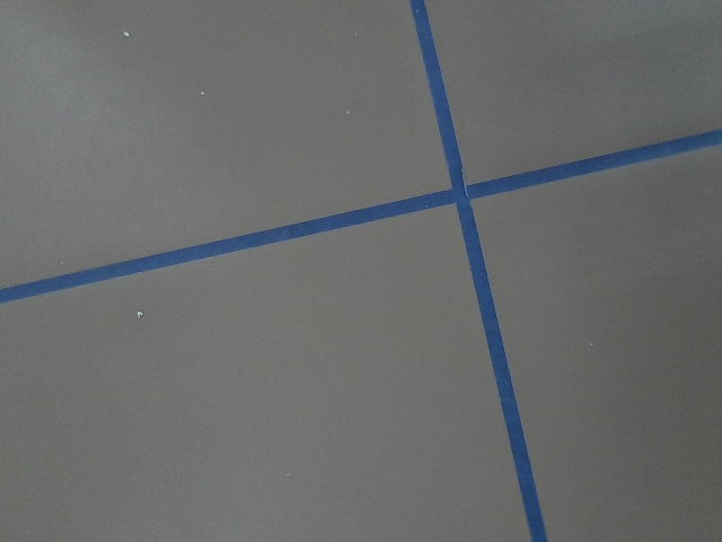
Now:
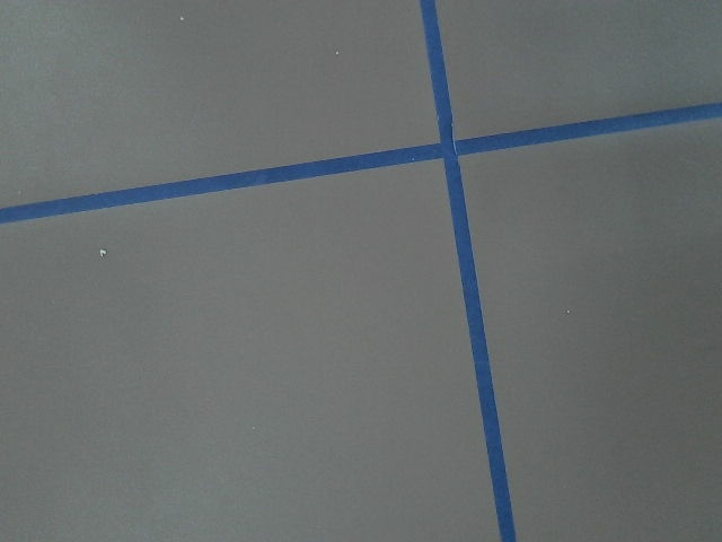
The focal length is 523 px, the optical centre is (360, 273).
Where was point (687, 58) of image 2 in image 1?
[691, 87]
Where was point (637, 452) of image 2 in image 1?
[676, 485]
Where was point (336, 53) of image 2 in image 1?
[347, 112]
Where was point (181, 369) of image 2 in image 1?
[217, 422]
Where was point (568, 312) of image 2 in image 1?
[592, 346]
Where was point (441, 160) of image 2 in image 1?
[454, 205]
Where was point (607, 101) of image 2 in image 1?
[614, 135]
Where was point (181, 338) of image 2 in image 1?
[215, 391]
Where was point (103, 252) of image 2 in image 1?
[139, 313]
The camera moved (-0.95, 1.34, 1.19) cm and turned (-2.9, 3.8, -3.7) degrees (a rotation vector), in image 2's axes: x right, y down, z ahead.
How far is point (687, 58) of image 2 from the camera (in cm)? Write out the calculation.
Same point in image 1: (691, 87)
Lens distortion: small
Corrected for the turn = (691, 87) rotated by (2.9, -3.8, 3.7) degrees = (661, 85)
Parallax in y = 85 - 58 = 27 px
Pixels from centre = 85 - 273 = -188 px
Depth = (focal length · move down - pixels from centre · move ahead) / parallax = (523 · 1.34 - (-188) · 1.19) / 27 = (700.82 - (-223.72)) / 27 = 924.54 / 27 = 34.2 cm
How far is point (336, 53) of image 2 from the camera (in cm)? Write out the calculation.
Same point in image 1: (347, 112)
Lens distortion: small
Corrected for the turn = (347, 112) rotated by (2.9, -3.8, 3.7) degrees = (323, 80)
Parallax in y = 80 - 53 = 27 px
Pixels from centre = 80 - 273 = -193 px
Depth = (focal length · move down - pixels from centre · move ahead) / parallax = (523 · 1.34 - (-193) · 1.19) / 27 = (700.82 - (-229.67)) / 27 = 930.49 / 27 = 34.5 cm
